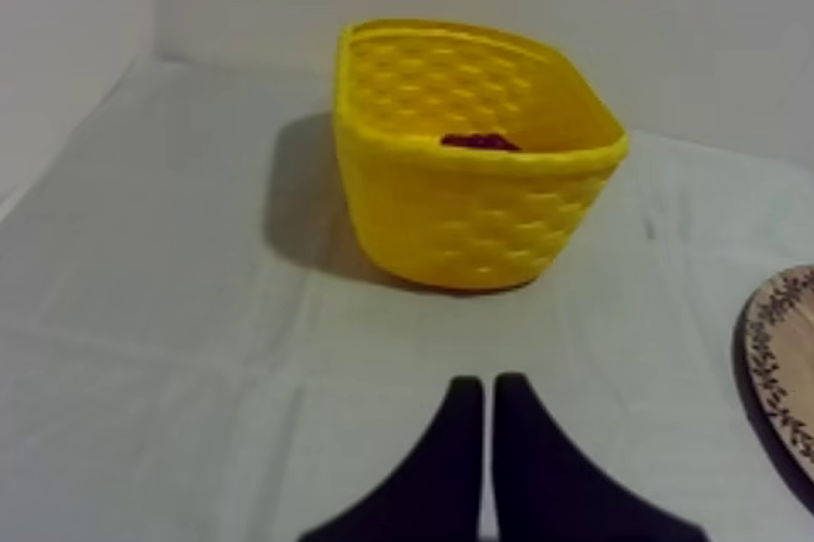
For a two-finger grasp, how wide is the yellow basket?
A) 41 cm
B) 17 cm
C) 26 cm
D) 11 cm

B)

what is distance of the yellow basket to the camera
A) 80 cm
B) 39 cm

B)

